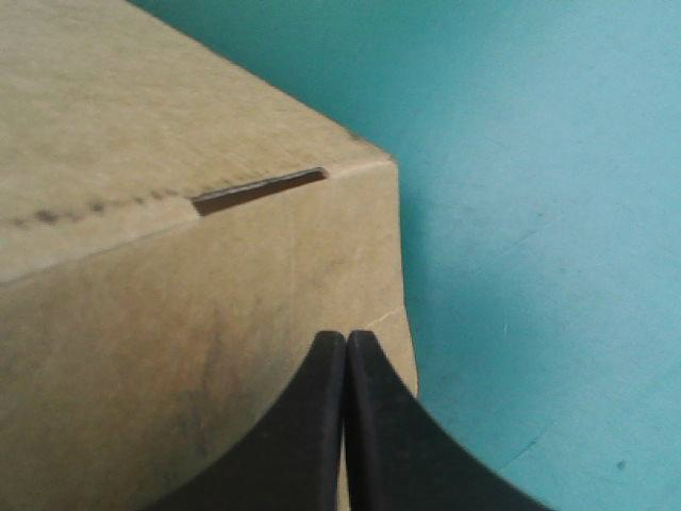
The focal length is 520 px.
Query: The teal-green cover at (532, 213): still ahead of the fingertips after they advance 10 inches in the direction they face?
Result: no
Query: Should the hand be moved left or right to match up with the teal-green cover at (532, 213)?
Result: right
